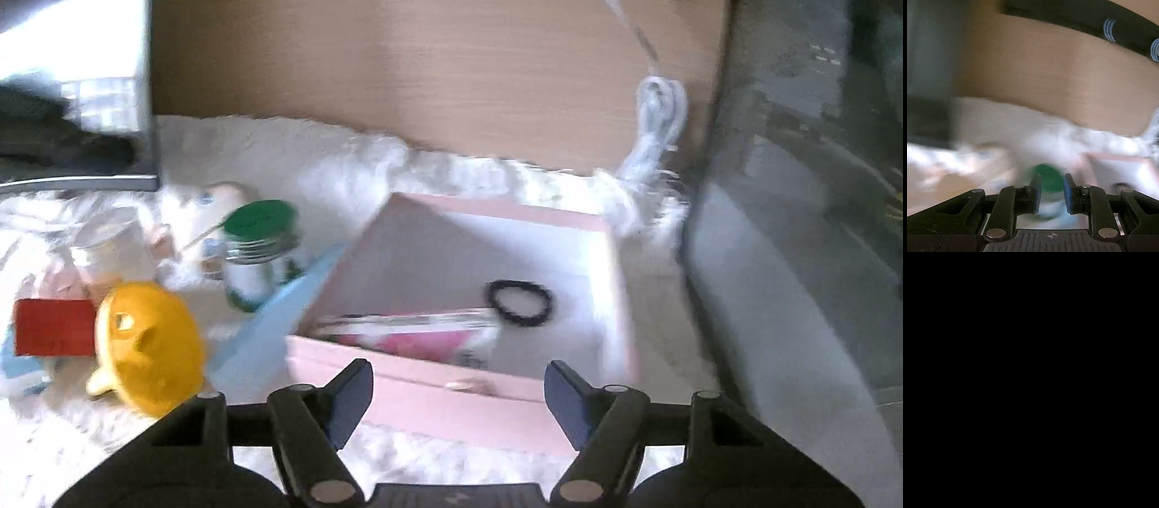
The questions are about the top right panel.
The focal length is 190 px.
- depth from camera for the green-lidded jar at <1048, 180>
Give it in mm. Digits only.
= 268
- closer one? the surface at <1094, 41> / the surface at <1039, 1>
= surface at <1039, 1>
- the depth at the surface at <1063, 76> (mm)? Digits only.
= 394
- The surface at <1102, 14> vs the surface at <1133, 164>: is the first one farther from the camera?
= Nope.
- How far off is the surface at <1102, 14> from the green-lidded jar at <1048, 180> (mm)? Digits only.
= 336
